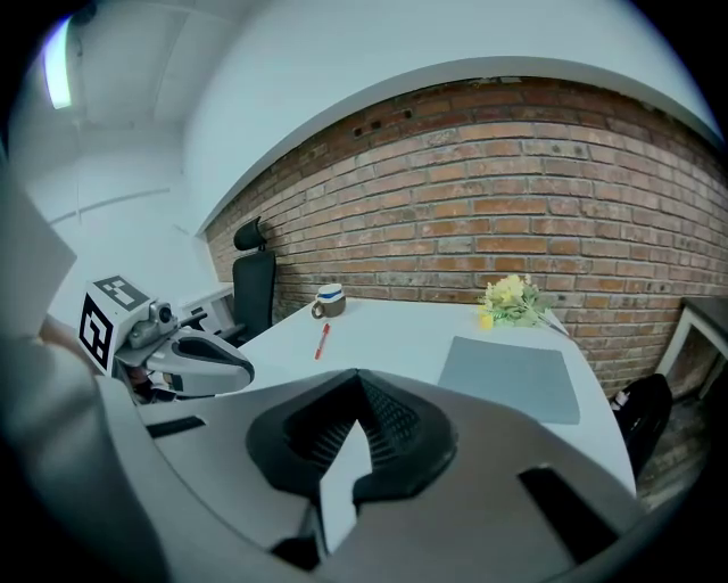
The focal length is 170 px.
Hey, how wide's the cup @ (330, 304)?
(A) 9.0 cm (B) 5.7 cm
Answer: A
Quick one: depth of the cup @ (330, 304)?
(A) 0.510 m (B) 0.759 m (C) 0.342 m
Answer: A
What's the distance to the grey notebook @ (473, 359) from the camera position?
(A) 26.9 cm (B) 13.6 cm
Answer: A
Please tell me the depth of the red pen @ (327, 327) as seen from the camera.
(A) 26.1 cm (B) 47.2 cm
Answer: B
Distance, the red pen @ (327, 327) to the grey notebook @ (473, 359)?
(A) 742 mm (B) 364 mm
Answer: B
